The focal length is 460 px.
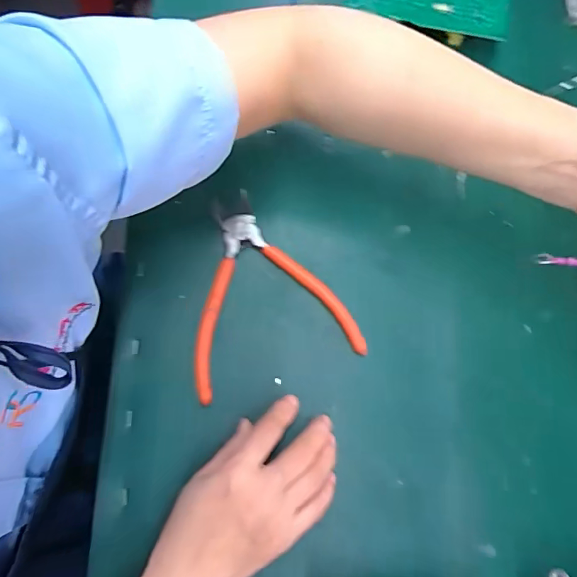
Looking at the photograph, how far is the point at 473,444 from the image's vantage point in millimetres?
325

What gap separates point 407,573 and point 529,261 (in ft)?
0.785

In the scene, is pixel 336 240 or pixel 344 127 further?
pixel 336 240

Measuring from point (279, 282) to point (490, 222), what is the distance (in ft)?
0.567

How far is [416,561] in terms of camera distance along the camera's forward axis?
0.307m

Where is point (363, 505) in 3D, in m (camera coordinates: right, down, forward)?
(0.052, 0.148, 0.313)

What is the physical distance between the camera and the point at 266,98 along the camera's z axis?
0.912 feet

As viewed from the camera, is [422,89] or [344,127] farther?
[344,127]

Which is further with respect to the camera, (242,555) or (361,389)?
(361,389)

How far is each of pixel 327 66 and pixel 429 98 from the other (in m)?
0.061

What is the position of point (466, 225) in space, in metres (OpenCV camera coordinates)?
(0.140, -0.049, 0.361)

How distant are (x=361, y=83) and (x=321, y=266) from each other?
0.129 meters

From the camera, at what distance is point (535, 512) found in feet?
1.028

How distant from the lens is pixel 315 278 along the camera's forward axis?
33.6 cm

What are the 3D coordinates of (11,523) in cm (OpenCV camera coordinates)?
(-15.6, 13.3, 25.9)

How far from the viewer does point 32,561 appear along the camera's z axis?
441 mm

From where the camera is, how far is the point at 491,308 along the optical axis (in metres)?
0.345

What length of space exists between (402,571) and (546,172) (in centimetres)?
26.7

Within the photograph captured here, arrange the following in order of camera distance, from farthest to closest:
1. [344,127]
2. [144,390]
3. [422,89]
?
[144,390], [344,127], [422,89]

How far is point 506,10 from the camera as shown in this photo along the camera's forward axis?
373 mm

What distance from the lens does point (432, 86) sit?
261 millimetres

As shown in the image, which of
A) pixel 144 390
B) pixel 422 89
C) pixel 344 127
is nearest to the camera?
pixel 422 89

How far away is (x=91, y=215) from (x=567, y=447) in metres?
0.339
